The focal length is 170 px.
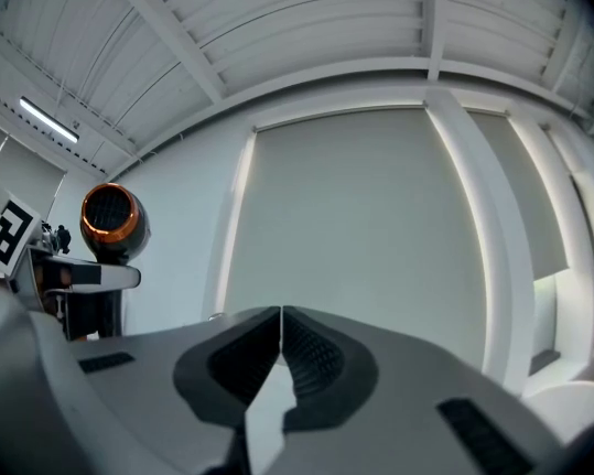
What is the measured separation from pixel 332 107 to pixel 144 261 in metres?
2.02

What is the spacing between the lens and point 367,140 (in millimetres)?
1016

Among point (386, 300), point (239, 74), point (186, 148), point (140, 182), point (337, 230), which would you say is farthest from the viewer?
point (140, 182)

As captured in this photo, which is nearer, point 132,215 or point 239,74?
point 132,215

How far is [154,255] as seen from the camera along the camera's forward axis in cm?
104.8

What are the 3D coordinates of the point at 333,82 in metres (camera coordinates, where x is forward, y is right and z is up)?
(1.046, 0.333, 1.285)

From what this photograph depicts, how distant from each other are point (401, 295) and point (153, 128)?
9.134ft

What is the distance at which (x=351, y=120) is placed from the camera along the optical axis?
43.29 inches

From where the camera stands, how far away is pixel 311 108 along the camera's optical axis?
3.730 feet

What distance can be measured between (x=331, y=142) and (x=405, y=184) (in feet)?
1.92

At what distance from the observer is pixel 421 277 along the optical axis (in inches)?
29.08

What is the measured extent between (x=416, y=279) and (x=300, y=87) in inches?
65.10

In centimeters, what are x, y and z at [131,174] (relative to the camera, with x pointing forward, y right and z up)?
(170.6, -247.4, 89.5)

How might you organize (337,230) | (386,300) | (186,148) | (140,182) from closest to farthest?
1. (386,300)
2. (337,230)
3. (186,148)
4. (140,182)

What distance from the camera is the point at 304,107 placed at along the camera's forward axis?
3.711 ft

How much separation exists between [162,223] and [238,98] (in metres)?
1.25

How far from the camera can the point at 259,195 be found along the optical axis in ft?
3.65

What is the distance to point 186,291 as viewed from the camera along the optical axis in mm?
879

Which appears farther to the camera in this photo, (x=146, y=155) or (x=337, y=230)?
(x=146, y=155)

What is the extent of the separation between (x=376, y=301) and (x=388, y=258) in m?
0.22

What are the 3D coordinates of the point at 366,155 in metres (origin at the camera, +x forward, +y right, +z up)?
(0.987, 0.468, 0.529)

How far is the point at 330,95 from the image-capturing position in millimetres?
1024

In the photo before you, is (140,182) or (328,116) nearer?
(328,116)
